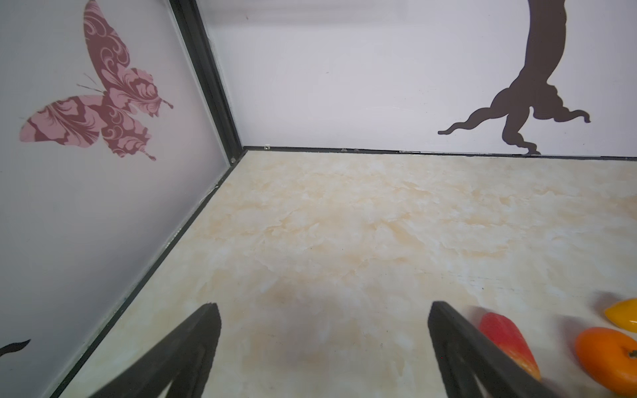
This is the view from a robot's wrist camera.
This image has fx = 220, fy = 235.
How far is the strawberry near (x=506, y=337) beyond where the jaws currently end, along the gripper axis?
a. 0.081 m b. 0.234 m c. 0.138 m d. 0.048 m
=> d
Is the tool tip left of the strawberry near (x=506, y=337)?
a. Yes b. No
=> a
